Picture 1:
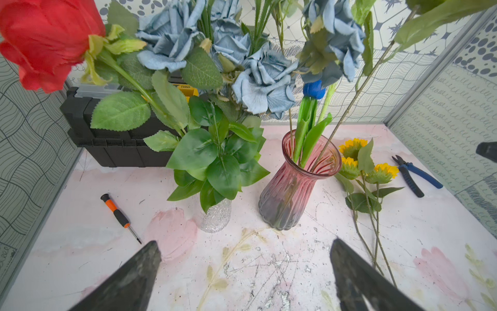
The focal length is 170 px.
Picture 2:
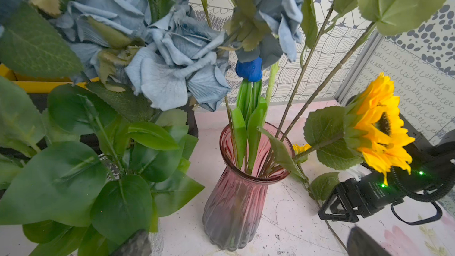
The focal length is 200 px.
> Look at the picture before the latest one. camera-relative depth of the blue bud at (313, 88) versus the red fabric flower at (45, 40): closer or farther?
farther
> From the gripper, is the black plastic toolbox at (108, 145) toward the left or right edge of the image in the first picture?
left
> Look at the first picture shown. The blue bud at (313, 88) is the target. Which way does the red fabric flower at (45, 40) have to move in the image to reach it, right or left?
right
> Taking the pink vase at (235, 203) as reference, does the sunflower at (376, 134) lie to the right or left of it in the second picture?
right
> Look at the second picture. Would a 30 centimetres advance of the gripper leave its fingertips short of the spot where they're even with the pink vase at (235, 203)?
No
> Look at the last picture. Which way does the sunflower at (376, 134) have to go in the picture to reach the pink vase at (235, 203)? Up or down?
down
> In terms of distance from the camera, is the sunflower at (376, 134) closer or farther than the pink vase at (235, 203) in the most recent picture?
closer
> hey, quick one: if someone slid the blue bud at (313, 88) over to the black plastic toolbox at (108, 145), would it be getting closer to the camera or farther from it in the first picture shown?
farther
